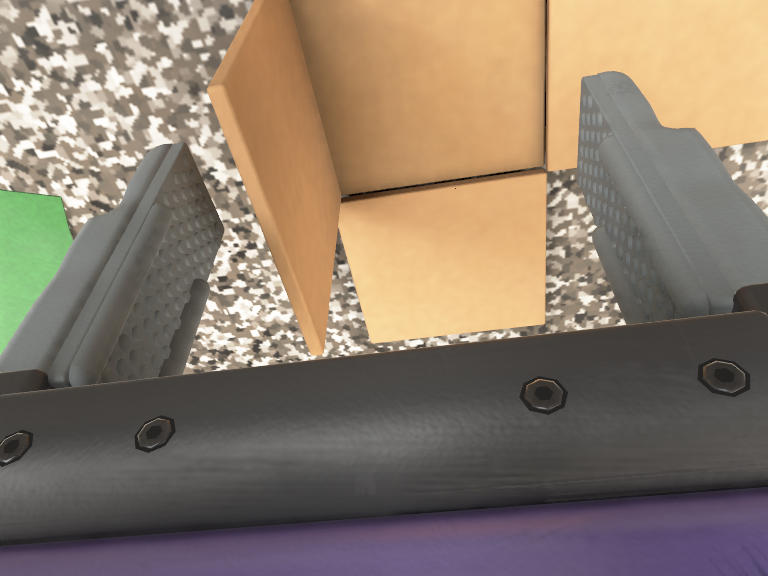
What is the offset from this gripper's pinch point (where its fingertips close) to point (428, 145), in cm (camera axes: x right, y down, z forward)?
(1.5, -1.8, 6.1)

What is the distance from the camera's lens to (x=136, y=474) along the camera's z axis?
63mm

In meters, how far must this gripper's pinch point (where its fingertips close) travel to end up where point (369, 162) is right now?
0.067

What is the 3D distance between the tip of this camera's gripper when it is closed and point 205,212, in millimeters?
48

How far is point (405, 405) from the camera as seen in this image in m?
0.064

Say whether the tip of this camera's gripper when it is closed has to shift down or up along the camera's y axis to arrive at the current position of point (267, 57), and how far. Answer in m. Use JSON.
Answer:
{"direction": "up", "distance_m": 0.025}

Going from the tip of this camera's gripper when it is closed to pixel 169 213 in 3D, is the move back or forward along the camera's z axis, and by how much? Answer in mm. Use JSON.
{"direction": "back", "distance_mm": 23}

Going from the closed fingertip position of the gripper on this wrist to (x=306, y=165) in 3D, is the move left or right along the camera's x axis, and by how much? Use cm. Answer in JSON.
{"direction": "left", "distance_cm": 2.3}

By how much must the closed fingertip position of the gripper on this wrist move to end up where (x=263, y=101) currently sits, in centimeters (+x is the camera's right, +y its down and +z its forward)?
(-2.9, -1.1, -1.2)

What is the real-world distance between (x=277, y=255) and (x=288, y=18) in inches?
3.07

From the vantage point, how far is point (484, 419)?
61 mm

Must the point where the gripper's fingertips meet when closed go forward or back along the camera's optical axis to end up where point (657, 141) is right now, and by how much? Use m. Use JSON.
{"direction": "back", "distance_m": 0.042}

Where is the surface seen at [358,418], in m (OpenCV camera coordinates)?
(-0.003, 0.014, 0.064)

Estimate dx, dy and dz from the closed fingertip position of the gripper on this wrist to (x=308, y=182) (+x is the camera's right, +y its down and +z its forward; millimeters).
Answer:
(-22, 1, 23)

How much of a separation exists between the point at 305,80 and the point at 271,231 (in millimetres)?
72

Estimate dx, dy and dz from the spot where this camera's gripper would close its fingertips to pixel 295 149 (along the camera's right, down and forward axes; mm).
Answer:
(-25, -6, 13)

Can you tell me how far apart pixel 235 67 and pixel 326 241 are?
74 mm

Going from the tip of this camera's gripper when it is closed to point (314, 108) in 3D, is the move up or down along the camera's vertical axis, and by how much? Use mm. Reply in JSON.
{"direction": "up", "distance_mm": 27}

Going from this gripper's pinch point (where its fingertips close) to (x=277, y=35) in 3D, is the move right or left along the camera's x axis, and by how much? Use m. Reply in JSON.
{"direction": "left", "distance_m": 0.029}

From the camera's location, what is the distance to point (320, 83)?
19.6cm
